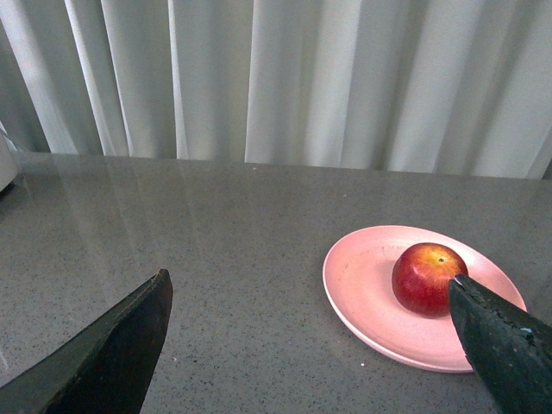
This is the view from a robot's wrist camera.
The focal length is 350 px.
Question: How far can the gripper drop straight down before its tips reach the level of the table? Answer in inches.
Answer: 9 inches

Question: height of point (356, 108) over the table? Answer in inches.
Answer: 5 inches

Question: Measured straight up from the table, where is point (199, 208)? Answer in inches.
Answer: 0 inches

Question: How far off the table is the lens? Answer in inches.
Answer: 12 inches

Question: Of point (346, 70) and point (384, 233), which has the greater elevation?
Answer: point (346, 70)

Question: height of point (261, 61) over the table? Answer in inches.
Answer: 8 inches

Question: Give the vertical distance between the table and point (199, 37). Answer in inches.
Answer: 10 inches

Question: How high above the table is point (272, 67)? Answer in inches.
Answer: 8 inches

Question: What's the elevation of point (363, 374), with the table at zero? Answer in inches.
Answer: 0 inches

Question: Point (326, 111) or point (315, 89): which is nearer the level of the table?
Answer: point (326, 111)

